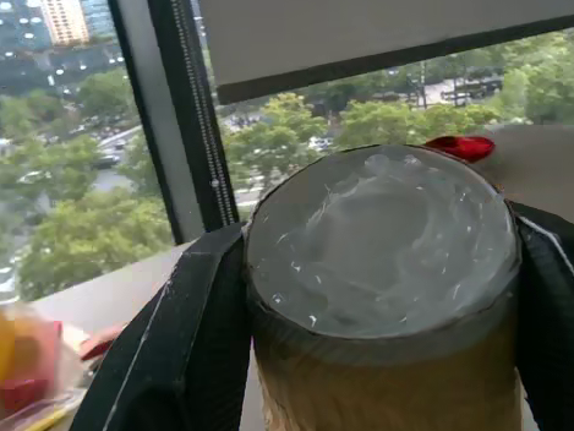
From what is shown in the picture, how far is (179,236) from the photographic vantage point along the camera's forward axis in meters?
0.975

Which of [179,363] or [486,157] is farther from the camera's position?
[486,157]

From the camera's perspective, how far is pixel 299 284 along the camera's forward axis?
3.17 inches

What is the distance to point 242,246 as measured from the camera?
3.51 inches

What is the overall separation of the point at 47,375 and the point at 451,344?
0.363m

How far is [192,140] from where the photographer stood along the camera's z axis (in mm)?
805

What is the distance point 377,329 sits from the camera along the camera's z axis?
71mm

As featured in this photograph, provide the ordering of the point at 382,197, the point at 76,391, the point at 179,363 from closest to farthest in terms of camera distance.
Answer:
the point at 179,363 → the point at 382,197 → the point at 76,391

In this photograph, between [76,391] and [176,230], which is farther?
[176,230]

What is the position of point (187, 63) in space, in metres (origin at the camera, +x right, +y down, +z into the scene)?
(-0.153, -0.239, 0.762)

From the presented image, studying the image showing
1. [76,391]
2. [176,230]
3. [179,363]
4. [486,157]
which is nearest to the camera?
[179,363]

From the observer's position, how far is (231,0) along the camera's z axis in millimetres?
748

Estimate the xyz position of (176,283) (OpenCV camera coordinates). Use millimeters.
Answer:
(-17, 10, 76)

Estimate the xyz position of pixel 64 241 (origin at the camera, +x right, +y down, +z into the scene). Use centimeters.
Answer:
(-41.0, 4.8, 92.6)

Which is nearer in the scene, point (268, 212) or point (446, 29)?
point (268, 212)

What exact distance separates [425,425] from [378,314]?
0.020 m

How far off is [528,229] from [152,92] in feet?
2.706

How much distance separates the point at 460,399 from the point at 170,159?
85.1 cm

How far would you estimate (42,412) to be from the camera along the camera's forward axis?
343 mm

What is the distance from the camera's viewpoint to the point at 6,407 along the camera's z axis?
1.130ft

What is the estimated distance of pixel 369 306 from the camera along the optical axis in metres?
0.074

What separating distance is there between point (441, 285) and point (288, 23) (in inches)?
31.20
